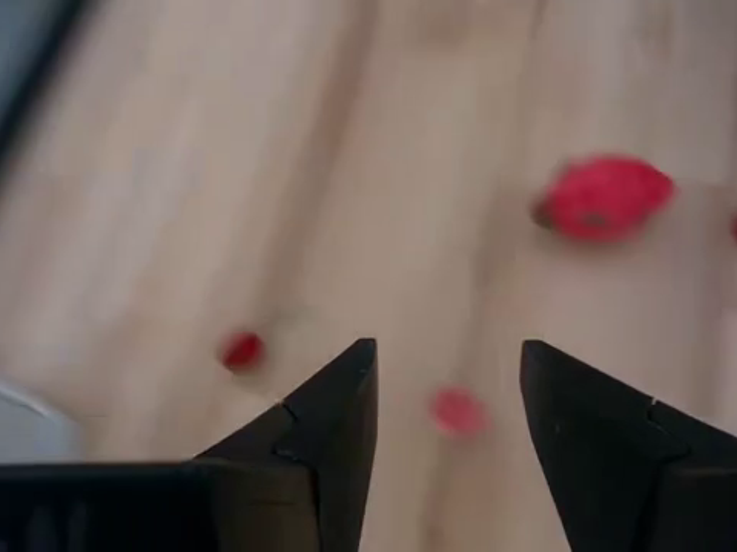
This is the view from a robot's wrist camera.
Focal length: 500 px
Q1. What's the depth to the red toy fruit seen at (x=611, y=190) in centimeters? Round it.
A1. It's roughly 26 cm from the lens.

Q2. Not the length, the width: how wide is the red toy fruit seen at (x=611, y=190) in centimeters? Round it.
A2. About 5 cm.

